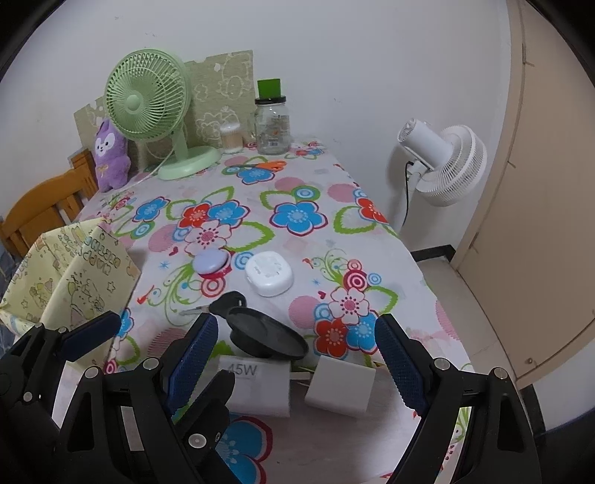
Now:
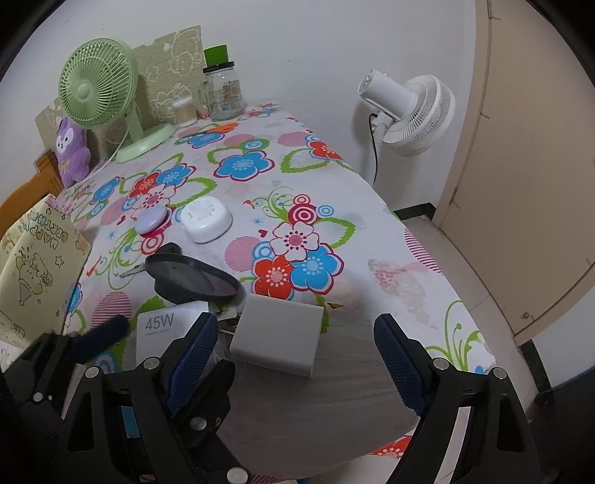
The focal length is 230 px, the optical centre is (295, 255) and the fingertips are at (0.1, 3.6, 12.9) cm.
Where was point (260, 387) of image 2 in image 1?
[319, 423]
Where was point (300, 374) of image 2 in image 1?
[352, 415]
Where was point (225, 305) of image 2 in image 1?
[295, 360]
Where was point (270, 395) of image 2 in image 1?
[326, 430]
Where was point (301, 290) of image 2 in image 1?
[354, 350]
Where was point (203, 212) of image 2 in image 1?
[271, 269]
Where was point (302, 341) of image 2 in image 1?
[359, 394]
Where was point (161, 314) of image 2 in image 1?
[244, 364]
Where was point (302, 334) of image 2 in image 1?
[360, 389]
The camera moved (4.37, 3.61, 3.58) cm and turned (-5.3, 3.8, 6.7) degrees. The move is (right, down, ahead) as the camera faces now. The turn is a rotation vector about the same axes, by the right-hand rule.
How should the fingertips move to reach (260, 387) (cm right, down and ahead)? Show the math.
Same point in image 1: (319, 423)
Lens distortion: too large to triangulate
Depth by eye ≈ 12.0 cm
Right of the camera ≈ -2.1 cm
Down from the camera ≈ 7.9 cm
From the fingertips = (right, down, depth) − fingertips = (-2.1, 7.9, 12.0) − (0.1, 3.6, 12.9) = (-2.2, 4.3, -0.9) cm
Would the fingertips close on that exact spot? no
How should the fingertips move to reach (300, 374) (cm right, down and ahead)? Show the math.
Same point in image 1: (352, 415)
Lens distortion: too large to triangulate
Depth by eye ≈ 11.2 cm
Right of the camera ≈ 0.3 cm
Down from the camera ≈ 6.4 cm
From the fingertips = (right, down, depth) − fingertips = (0.3, 6.4, 11.2) − (0.1, 3.6, 12.9) = (0.2, 2.8, -1.7) cm
Would the fingertips close on that exact spot? no
